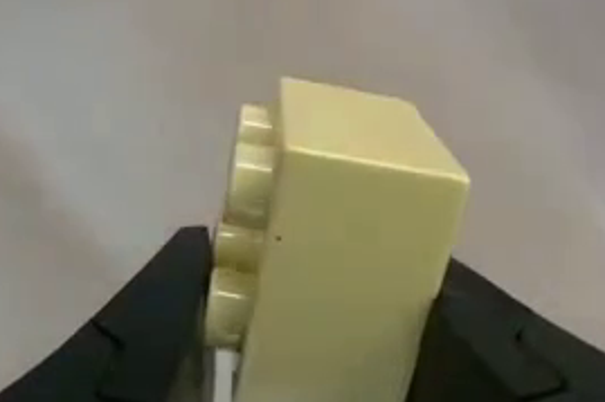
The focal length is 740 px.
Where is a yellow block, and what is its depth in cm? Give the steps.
Pixel: (338, 225)
Edges: (216, 230), (441, 278)
Span in pixels = √((441 − 216)² + (278 − 230)²) = 230 px
Real span ≈ 2.5 cm
Distance = focal length × real span / span in pixels = 740 × 2.5 / 230 = 8.0 cm
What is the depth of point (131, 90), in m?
0.170
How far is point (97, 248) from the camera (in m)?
0.173
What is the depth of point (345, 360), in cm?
8.1
